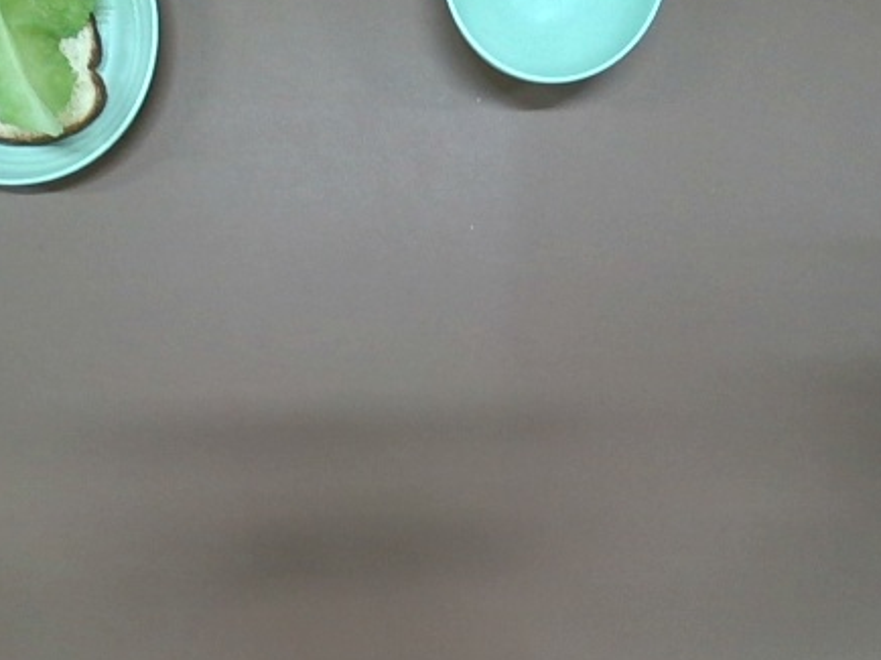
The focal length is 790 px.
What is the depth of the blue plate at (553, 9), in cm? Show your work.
True span ≈ 12.2 cm
Edge pixels: (451, 10), (656, 10)
Span in the image = 656 - 451 = 205 px
Depth = focal length × true span / span in the image = 790 × 12.2 / 205 = 47.0 cm
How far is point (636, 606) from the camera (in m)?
0.606
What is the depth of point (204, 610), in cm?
59.6
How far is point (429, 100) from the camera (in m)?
0.519
